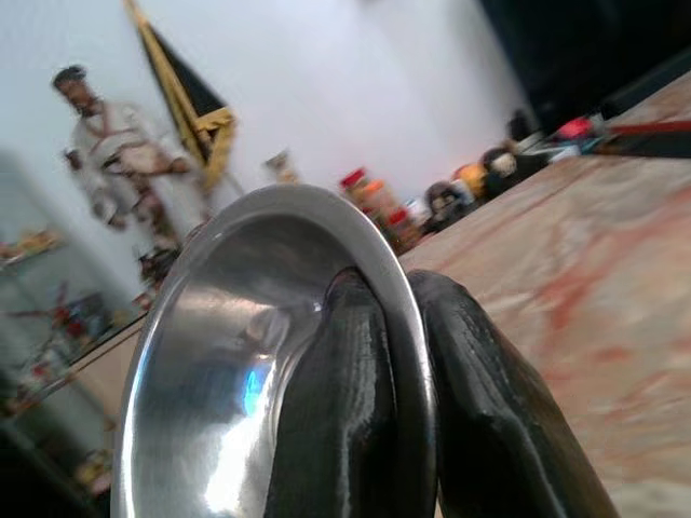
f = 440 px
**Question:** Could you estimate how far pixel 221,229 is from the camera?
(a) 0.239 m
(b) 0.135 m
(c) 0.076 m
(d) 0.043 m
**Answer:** (b) 0.135 m

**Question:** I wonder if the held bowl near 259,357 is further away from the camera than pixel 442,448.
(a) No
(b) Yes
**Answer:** (b) Yes

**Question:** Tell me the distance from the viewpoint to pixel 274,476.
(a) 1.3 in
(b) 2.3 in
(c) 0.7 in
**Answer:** (b) 2.3 in

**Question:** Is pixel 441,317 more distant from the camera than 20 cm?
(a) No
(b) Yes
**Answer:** (a) No

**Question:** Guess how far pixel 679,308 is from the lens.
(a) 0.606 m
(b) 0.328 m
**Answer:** (b) 0.328 m

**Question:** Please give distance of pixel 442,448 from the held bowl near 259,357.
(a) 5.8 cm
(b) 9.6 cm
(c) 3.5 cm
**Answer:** (b) 9.6 cm

